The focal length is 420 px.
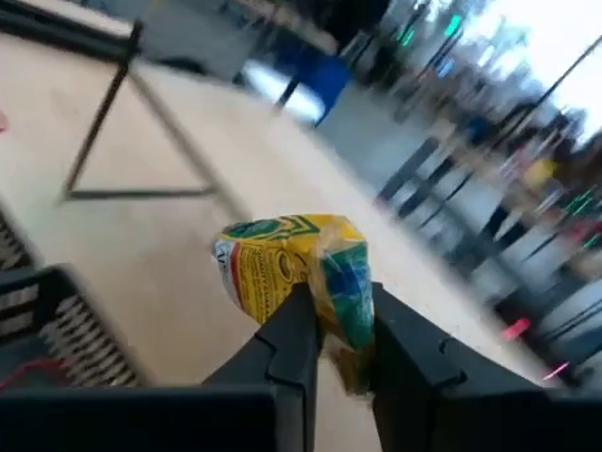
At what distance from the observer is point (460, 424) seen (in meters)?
0.05

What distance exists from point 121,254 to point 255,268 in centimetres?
31.4

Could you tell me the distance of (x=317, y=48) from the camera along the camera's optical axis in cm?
301.9

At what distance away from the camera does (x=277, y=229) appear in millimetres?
108

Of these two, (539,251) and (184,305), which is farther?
(539,251)

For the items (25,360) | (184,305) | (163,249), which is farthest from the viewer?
(163,249)

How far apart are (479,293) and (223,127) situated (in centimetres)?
275.9

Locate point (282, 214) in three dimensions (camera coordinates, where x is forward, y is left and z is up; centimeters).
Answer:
(30.0, 1.3, 0.8)

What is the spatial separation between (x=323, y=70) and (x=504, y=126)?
1.35m

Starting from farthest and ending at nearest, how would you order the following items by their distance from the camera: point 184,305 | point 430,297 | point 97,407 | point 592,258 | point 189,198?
point 592,258
point 189,198
point 184,305
point 430,297
point 97,407

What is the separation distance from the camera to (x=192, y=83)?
0.37 meters

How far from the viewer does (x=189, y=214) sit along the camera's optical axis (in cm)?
48.2

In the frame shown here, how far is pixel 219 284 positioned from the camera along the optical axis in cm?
42.8

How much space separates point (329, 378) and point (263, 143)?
241 millimetres

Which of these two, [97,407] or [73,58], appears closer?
[97,407]

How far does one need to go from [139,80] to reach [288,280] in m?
0.28

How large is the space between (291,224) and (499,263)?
9.456ft

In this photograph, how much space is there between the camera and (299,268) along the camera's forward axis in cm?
9.3

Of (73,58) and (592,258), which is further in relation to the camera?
(592,258)

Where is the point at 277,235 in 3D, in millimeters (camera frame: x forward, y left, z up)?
(103, 6, -2)

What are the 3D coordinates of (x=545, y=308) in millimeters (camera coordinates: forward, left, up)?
(2537, -1481, -503)

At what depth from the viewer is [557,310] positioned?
251.9cm

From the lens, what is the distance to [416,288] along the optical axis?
342mm
